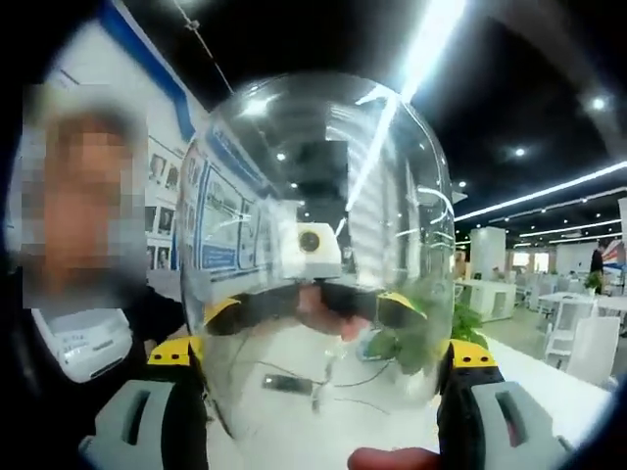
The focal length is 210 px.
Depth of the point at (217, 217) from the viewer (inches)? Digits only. 3.4
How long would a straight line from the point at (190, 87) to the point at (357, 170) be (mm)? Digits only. 2292
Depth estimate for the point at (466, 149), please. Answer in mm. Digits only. 2136
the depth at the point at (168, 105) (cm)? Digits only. 110.6
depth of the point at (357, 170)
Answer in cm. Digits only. 8.4
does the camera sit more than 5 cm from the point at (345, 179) yep
